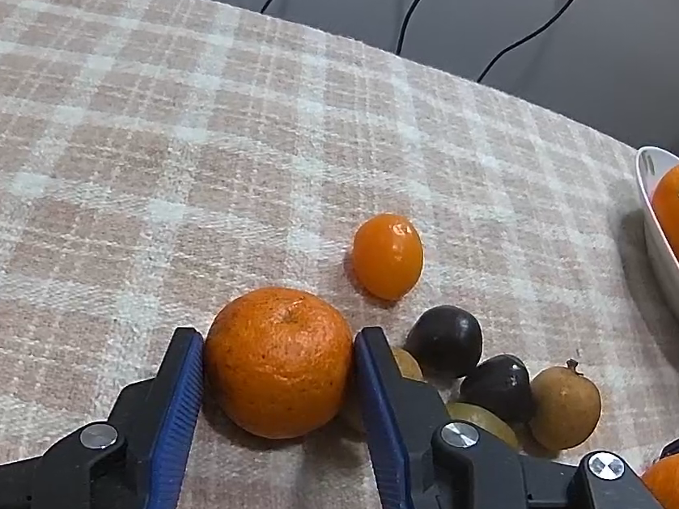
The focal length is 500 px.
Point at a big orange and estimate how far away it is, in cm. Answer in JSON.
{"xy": [277, 349], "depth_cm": 10.8}
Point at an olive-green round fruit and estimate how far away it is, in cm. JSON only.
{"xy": [570, 404], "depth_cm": 13.0}
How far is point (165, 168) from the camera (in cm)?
17.4
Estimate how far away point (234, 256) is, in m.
0.159
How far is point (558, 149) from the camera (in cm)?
27.9
